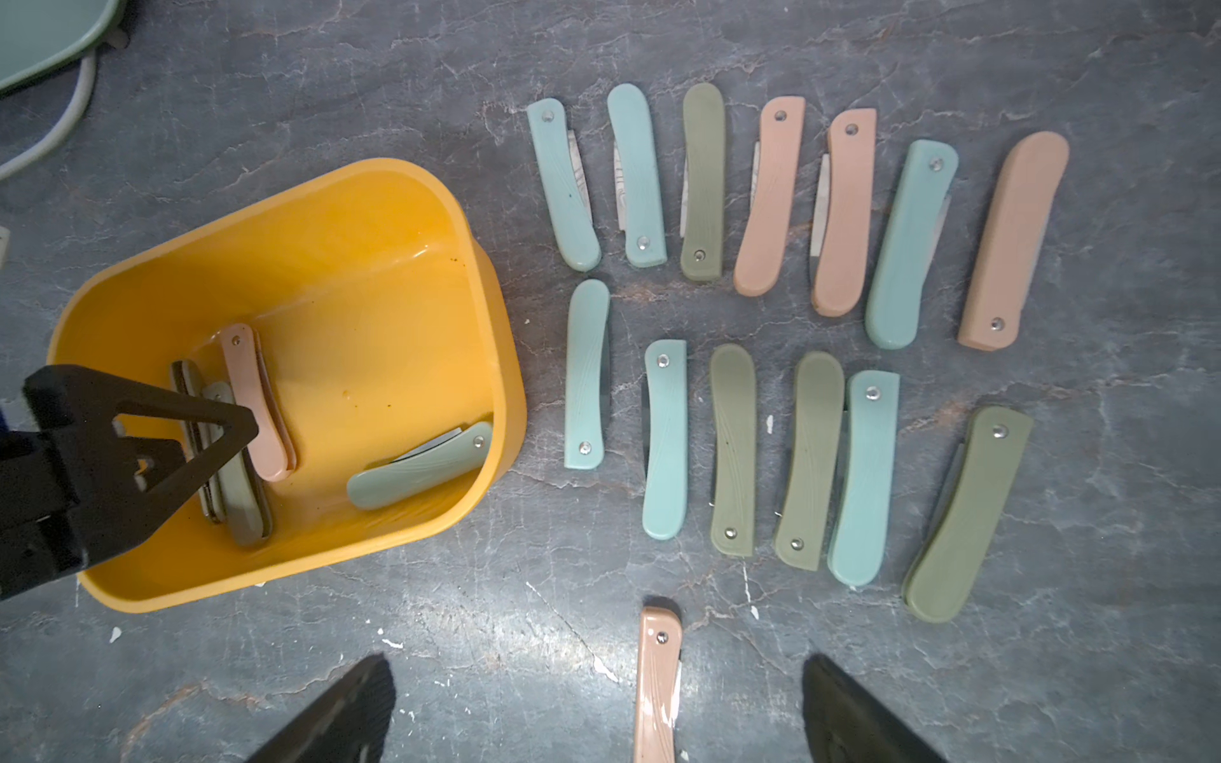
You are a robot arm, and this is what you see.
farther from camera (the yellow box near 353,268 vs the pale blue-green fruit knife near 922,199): the yellow box
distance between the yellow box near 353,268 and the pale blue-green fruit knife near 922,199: 32.1 cm
